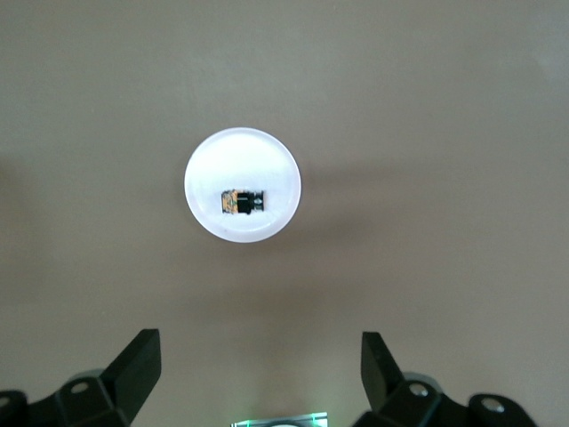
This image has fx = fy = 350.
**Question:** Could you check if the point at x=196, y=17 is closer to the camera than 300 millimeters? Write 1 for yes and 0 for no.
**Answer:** 0

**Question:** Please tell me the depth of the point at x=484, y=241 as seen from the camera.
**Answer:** Roughly 607 millimeters

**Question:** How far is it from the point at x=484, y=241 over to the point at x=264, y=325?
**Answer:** Roughly 421 millimeters

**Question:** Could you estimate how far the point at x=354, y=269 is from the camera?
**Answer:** Roughly 610 millimeters

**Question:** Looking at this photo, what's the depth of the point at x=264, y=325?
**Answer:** Roughly 628 millimeters

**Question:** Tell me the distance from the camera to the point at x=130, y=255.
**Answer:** Roughly 586 millimeters

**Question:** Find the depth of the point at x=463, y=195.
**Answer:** Roughly 585 millimeters

